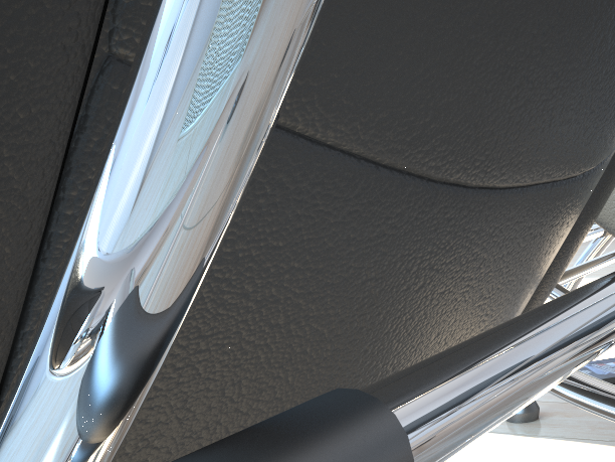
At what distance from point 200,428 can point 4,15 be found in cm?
19

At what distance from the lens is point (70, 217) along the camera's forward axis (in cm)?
27

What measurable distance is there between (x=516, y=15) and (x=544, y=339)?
13 centimetres

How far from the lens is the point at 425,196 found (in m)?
0.36

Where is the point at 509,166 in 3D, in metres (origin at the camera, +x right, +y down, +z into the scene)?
(0.09, -0.03, 0.39)

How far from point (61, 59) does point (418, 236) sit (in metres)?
0.18

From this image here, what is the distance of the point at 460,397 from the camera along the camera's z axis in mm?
221

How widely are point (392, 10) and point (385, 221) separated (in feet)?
0.30

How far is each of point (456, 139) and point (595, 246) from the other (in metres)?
1.53

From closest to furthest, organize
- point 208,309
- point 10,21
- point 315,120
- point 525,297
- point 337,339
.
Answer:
point 10,21 → point 315,120 → point 208,309 → point 337,339 → point 525,297

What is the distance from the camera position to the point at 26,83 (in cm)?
23

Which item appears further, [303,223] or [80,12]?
[303,223]

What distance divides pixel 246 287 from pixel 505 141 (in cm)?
13

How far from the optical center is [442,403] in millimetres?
214

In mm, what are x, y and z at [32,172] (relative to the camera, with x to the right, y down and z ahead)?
(-73, -15, 244)

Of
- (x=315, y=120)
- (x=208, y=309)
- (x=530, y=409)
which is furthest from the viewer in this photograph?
(x=530, y=409)

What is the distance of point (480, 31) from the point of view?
0.32m

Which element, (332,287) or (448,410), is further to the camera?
(332,287)

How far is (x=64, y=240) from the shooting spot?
0.27 metres

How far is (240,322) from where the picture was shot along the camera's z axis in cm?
33

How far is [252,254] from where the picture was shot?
1.04 feet

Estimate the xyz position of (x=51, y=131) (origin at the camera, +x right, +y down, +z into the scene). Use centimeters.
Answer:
(-7, -3, 24)

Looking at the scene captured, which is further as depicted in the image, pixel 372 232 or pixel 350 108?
pixel 372 232
